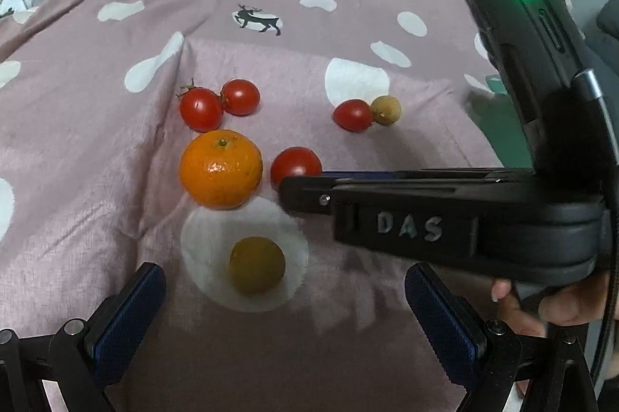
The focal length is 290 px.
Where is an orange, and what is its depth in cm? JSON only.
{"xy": [221, 166], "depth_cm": 13.7}
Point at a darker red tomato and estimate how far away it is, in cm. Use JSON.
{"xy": [295, 161], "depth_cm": 16.3}
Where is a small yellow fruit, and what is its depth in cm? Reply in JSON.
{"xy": [258, 262], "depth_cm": 12.3}
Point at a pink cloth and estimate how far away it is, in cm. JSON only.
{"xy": [49, 136], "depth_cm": 15.4}
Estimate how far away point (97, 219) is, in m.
0.103
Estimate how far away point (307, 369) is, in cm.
11.2
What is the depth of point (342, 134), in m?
0.230
